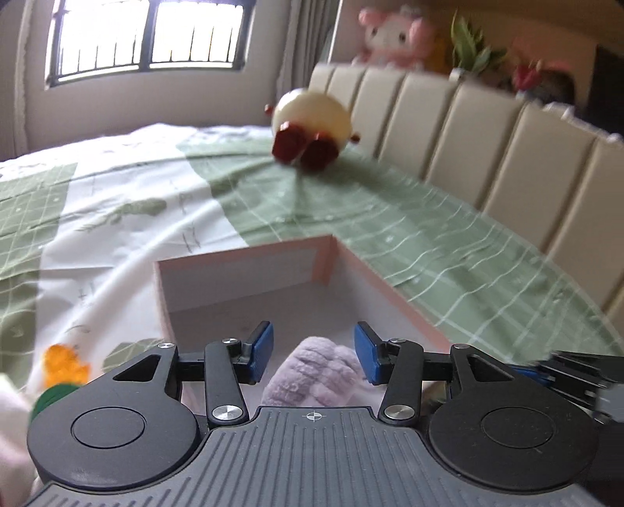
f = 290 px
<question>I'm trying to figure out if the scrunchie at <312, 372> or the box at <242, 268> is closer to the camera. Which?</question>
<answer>the scrunchie</answer>
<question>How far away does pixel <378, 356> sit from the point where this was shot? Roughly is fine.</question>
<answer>Depth: 10 centimetres.</answer>
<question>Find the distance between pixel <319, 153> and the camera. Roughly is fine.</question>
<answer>It's about 67 centimetres away.</answer>
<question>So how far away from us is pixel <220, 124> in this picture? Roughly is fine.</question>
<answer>The camera is 176 centimetres from pixel <220, 124>.</answer>
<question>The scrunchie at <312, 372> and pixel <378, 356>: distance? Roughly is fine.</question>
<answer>10 centimetres or so.</answer>
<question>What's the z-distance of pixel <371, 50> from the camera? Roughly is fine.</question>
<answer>About 105 centimetres.</answer>
